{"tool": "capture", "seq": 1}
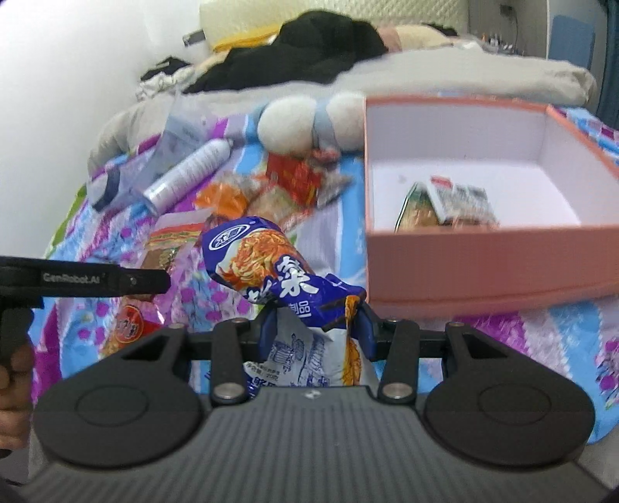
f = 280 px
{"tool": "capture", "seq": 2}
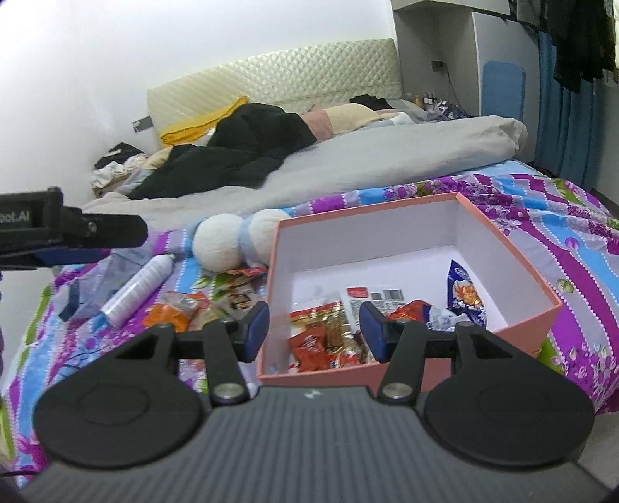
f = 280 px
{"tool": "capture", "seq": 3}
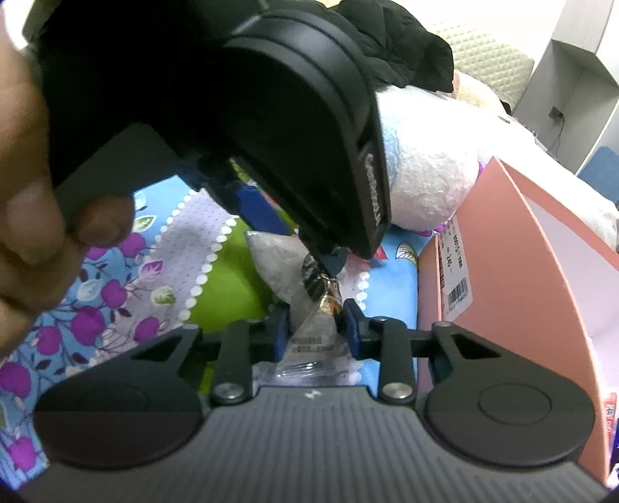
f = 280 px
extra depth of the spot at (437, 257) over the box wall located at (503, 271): 0.087 m
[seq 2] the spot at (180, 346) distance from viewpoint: 0.081 m
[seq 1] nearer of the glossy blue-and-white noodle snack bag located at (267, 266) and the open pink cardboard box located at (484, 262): The glossy blue-and-white noodle snack bag
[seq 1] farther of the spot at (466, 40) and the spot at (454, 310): The spot at (466, 40)
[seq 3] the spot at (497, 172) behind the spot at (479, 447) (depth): 0.133 m
